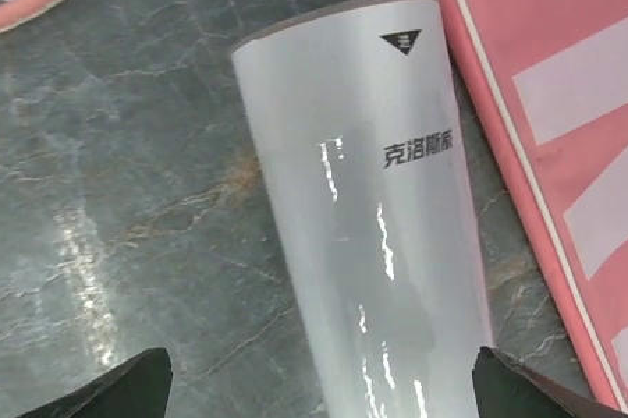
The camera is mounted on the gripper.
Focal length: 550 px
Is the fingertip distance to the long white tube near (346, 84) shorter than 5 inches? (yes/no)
Yes
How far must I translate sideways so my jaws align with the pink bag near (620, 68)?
0.108 meters to the right, approximately.
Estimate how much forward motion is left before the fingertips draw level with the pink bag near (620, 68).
Close to 0.104 meters.
